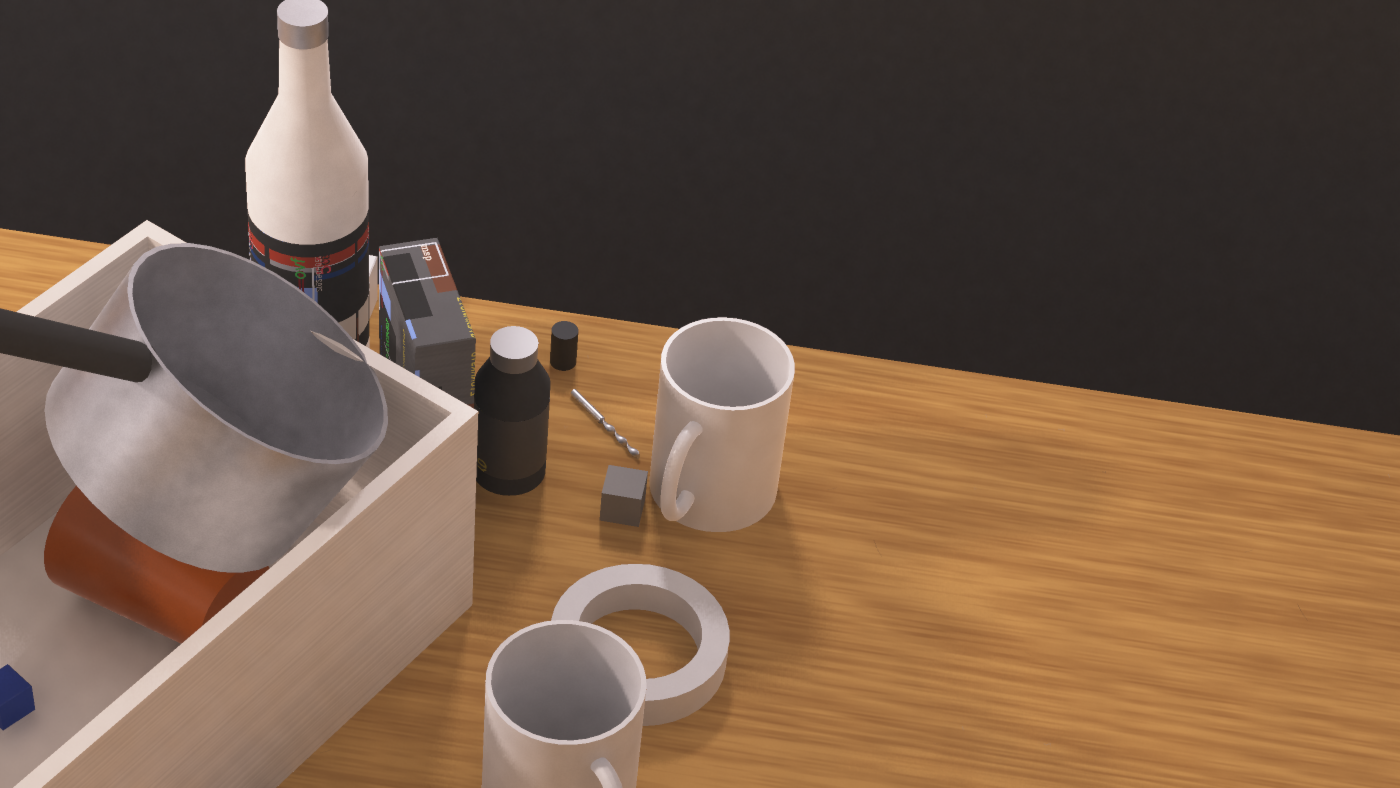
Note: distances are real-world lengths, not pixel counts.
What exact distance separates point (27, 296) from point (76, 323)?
237 mm

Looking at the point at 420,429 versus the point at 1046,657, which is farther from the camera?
the point at 1046,657

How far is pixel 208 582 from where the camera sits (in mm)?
1546

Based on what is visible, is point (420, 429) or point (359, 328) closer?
point (420, 429)

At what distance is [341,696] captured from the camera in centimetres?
155.8

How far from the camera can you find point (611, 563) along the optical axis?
1688mm

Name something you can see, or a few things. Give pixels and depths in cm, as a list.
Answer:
- bottle (311, 179): 162.7 cm
- pot (234, 371): 159.2 cm

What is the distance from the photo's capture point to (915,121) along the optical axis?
200.9cm

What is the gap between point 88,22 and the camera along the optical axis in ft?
6.71

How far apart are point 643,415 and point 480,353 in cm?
12.4

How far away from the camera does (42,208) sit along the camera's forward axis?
7.173 ft

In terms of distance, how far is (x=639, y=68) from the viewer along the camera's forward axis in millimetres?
2008

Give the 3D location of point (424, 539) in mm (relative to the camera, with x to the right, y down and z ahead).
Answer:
(-161, 85, 1554)

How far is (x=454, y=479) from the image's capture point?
1.55 metres

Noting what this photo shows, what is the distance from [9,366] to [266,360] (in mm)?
150

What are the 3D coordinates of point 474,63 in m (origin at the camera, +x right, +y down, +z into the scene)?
(-0.172, -0.252, 2.026)

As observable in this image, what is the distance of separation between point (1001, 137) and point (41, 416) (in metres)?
0.77

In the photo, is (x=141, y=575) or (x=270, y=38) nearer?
(x=141, y=575)
